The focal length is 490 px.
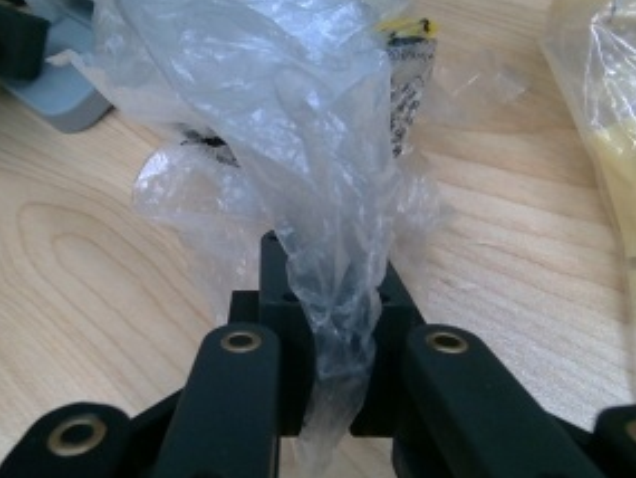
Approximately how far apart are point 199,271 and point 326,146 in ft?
0.194

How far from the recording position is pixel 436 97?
174mm

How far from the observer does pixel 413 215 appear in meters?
0.138

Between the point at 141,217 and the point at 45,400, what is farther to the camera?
the point at 141,217

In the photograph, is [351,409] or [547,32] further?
[547,32]

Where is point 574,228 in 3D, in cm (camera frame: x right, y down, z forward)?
(7.1, -0.3, 14.1)

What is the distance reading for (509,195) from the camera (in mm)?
149

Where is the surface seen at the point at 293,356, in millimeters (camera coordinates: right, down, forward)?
(-4, 20, 81)

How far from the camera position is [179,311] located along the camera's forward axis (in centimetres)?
13.4

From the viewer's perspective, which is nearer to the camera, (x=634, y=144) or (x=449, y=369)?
(x=449, y=369)

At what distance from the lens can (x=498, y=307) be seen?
0.129m

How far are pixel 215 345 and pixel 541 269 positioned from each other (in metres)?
0.099

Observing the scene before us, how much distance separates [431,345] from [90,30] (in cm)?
18.8

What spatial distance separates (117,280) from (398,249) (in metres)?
0.083

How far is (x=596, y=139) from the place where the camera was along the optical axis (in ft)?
0.443

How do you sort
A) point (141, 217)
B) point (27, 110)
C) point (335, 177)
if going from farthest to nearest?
1. point (27, 110)
2. point (141, 217)
3. point (335, 177)

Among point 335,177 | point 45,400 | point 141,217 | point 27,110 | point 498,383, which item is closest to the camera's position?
point 498,383

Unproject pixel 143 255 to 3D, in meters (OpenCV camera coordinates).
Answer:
(-0.053, 0.005, 0.145)

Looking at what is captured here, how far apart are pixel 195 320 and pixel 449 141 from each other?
9.8cm

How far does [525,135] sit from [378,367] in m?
0.111

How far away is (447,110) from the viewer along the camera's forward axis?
0.558ft

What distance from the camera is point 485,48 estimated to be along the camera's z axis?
186 mm

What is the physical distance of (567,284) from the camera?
5.19 inches
